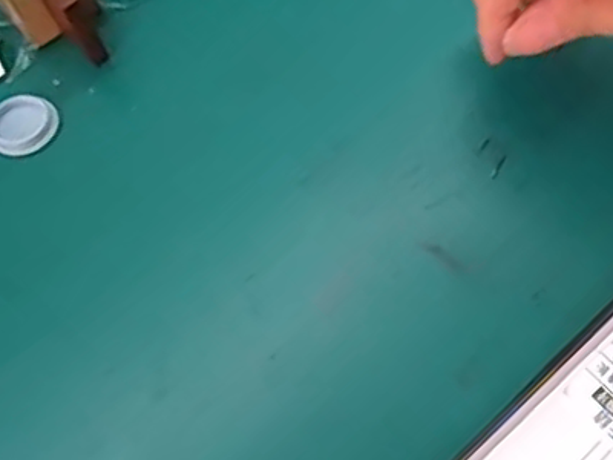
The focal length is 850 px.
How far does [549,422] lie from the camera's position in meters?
0.243

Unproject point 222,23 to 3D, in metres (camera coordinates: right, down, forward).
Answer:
(-0.031, -0.081, 0.342)

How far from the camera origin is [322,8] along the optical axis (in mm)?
340

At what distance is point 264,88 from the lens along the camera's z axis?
1.070 feet

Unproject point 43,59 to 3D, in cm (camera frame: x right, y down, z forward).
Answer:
(-9.8, -6.5, 34.0)

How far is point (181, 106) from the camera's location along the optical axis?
326mm

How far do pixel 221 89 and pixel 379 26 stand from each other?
2.58 inches

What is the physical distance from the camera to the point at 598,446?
0.238 metres

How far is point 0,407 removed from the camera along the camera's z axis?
0.279 m

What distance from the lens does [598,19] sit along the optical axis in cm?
26.3

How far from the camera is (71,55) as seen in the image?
0.340 meters

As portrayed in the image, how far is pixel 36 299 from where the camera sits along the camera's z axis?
0.296 m

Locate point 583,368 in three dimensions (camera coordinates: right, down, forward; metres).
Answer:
(0.084, 0.042, 0.249)
